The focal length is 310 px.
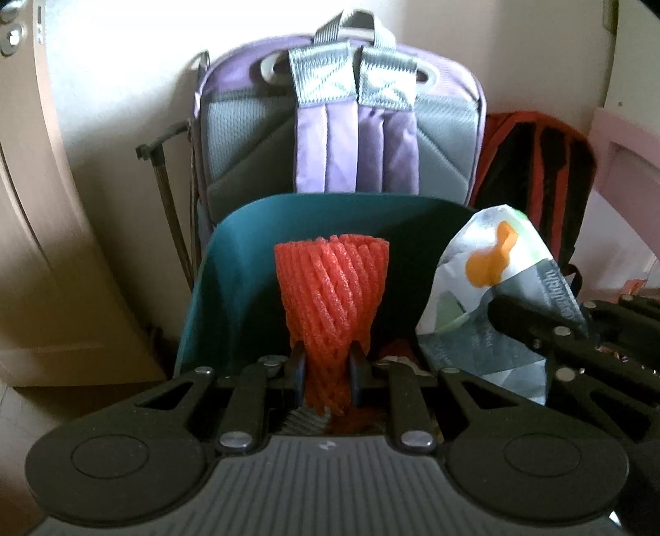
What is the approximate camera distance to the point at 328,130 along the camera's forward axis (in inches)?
9.09

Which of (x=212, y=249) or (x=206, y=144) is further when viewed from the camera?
(x=206, y=144)

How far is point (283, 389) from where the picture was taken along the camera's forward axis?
9.2 centimetres

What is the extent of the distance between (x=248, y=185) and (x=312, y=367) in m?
0.20

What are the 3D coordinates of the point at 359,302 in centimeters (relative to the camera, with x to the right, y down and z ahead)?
(1.4, 1.2, 13.5)

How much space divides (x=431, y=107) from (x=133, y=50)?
450 mm

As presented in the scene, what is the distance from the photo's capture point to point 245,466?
51 millimetres

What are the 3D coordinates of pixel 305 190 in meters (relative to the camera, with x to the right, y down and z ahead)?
(-0.017, -0.069, 0.247)

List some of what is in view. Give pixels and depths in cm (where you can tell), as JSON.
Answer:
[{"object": "orange foam net", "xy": [332, 289]}, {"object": "teal bin", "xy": [231, 289], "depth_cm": 22.5}]

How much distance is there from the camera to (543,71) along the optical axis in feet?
1.08

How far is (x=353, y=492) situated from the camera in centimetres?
4.5

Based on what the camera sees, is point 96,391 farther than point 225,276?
Yes

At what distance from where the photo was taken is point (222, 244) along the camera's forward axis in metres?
0.20

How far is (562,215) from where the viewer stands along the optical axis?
40.3cm

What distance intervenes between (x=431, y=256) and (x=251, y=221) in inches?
6.56

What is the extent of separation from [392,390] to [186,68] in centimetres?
49.5

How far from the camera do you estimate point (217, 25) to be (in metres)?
0.31

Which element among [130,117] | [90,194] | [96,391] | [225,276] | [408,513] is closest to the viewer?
[408,513]
